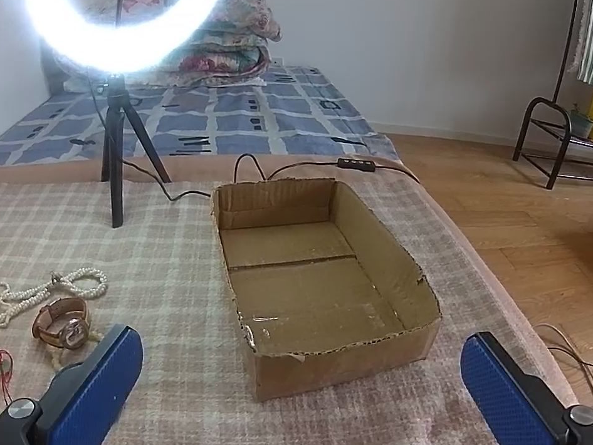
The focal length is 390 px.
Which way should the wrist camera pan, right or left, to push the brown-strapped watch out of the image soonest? right
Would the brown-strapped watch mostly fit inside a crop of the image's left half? yes
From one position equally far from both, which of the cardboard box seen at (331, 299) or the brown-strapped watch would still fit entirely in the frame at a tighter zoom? the brown-strapped watch
